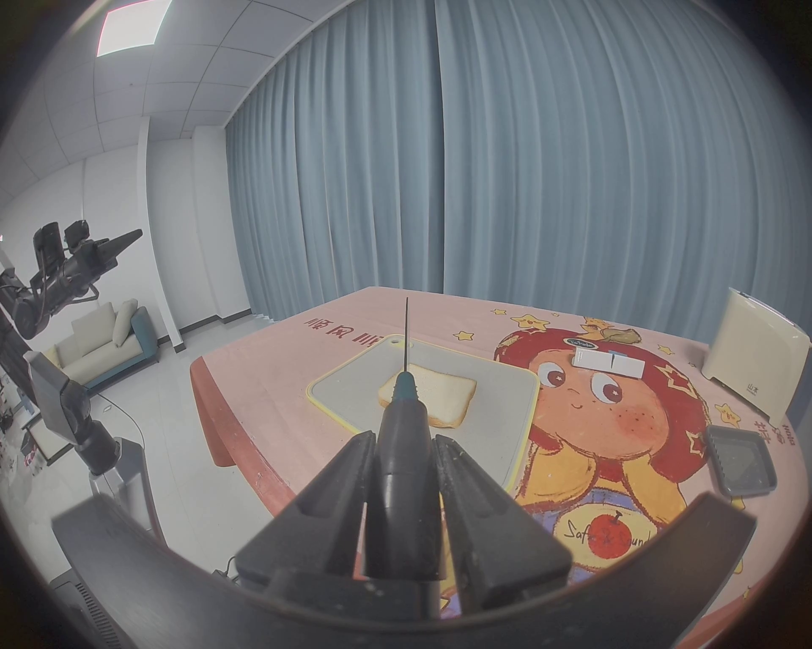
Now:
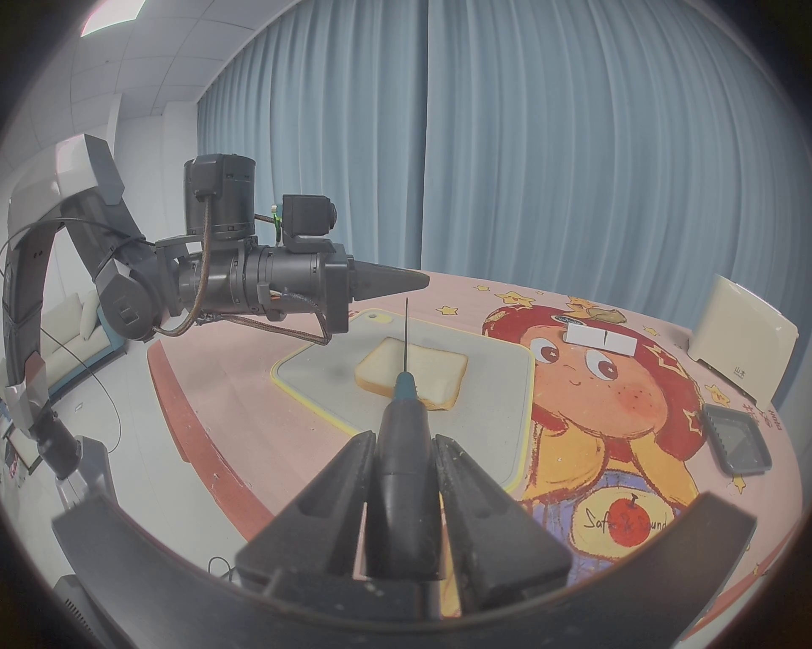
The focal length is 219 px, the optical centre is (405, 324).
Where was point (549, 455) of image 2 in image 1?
[540, 471]
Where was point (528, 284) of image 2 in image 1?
[550, 302]
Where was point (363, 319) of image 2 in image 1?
[387, 344]
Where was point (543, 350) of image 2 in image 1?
[550, 374]
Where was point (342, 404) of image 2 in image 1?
[366, 420]
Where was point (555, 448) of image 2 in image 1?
[547, 465]
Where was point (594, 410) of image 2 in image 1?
[591, 432]
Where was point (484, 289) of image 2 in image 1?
[501, 313]
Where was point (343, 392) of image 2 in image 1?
[367, 410]
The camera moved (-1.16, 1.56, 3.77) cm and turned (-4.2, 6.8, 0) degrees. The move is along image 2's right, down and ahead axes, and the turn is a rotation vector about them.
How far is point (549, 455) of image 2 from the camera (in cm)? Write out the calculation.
Same point in image 1: (540, 471)
Lens distortion: too large to triangulate
Depth: about 13.4 cm
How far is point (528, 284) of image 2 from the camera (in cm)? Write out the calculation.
Same point in image 1: (550, 302)
Lens distortion: too large to triangulate
Depth: about 90.8 cm
